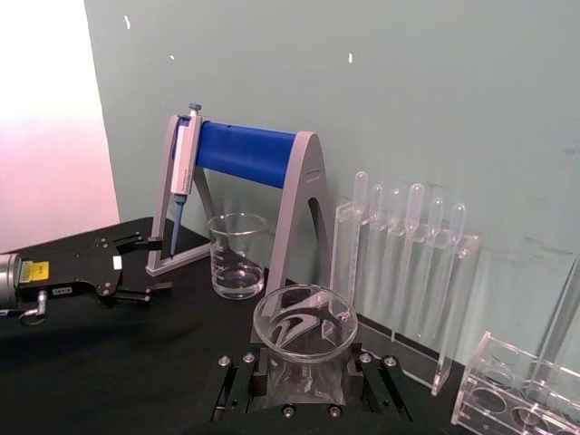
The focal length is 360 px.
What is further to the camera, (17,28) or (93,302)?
(17,28)

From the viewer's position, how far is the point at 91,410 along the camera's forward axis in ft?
1.214

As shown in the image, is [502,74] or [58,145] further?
[58,145]

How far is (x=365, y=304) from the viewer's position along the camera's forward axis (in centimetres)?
52.8

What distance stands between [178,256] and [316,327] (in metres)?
0.556

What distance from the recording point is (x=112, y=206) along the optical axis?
110.6cm

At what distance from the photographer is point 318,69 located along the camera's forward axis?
19.17 inches

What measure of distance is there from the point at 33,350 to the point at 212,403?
1.494ft

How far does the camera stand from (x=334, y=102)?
19.03 inches

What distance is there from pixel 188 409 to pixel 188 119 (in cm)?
38.1

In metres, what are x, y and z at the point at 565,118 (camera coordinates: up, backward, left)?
(0.090, -0.319, -0.251)

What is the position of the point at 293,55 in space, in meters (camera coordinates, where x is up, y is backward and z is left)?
(0.233, -0.510, -0.008)

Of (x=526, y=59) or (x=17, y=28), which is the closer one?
(x=526, y=59)

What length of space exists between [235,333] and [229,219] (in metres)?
0.193

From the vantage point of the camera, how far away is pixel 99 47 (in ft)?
3.006

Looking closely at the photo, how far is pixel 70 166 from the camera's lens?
98.7cm

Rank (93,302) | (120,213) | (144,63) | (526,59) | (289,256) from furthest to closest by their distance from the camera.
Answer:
(120,213) > (144,63) > (93,302) > (289,256) > (526,59)

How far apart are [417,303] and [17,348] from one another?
0.517 meters

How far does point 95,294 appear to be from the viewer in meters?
0.385

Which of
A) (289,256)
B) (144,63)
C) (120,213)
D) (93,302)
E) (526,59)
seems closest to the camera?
(526,59)

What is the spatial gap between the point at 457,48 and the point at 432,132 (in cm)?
8.8

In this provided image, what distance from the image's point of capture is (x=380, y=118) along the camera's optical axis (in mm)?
443

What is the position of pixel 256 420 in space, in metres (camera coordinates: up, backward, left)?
(-0.057, -0.100, 0.009)
